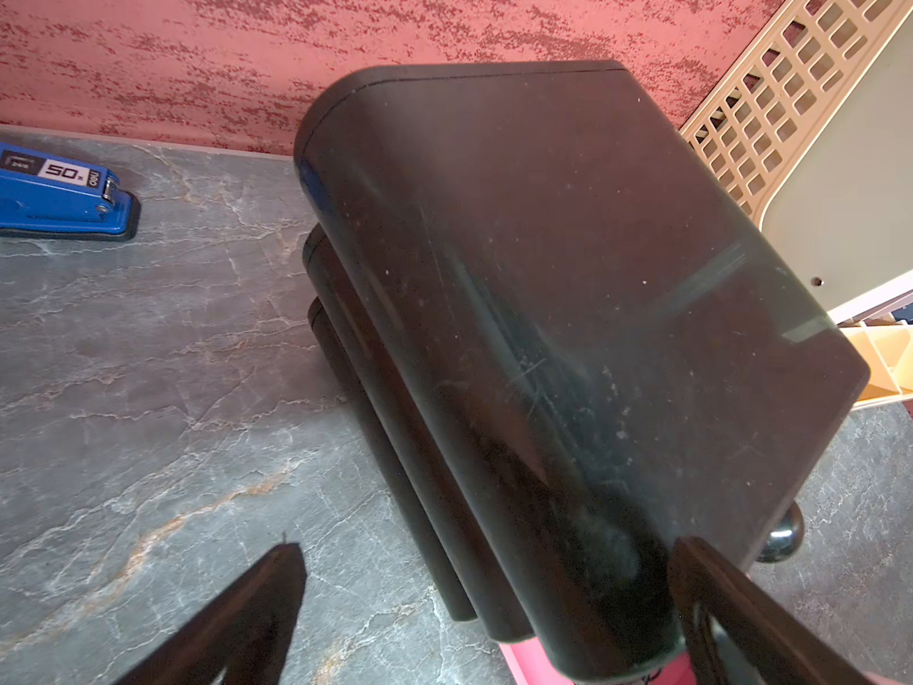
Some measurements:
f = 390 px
### Is the blue stapler to the gripper's left or to its right?
left

### At what distance from the camera does the blue stapler appear, in cm?
around 22.2 centimetres

### Identify whether the end effector should move up or down in the wrist image to point at the blue stapler.
up

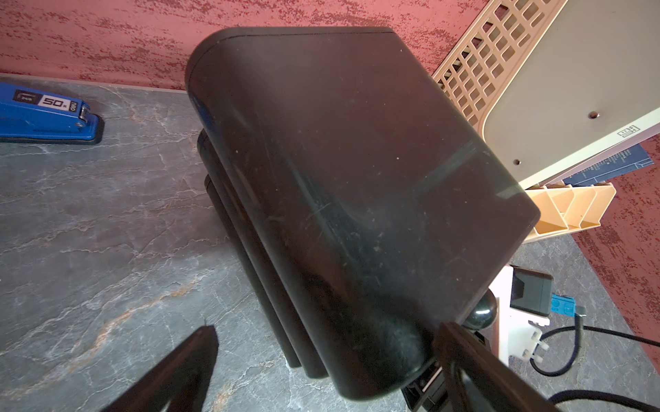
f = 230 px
### Is the blue stapler to the gripper's left or to its right?
left

### At what distance from the camera does the blue stapler appear, in cm?
around 22.4 centimetres

### Identify whether the end effector should move up or down in the wrist image to point at the blue stapler.
up

